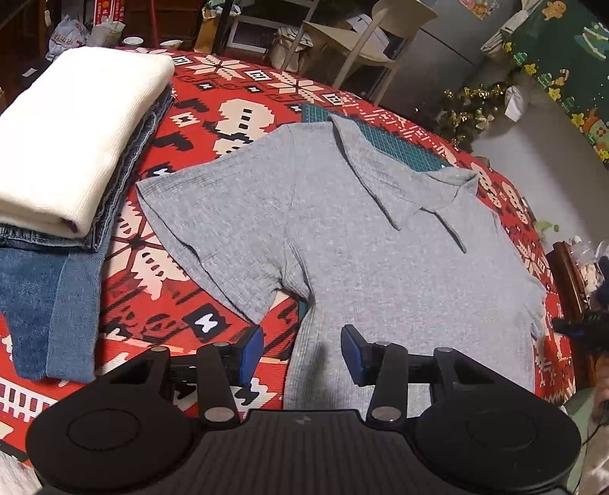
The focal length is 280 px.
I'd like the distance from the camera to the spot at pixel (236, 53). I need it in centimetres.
about 132.5 cm
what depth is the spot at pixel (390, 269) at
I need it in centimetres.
about 26.8 cm
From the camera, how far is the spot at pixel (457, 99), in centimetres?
about 124.4 cm
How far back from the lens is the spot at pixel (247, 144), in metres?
about 0.282 m
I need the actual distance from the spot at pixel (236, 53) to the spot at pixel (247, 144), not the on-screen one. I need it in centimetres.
about 159.3 cm
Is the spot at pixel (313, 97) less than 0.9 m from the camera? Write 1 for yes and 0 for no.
1
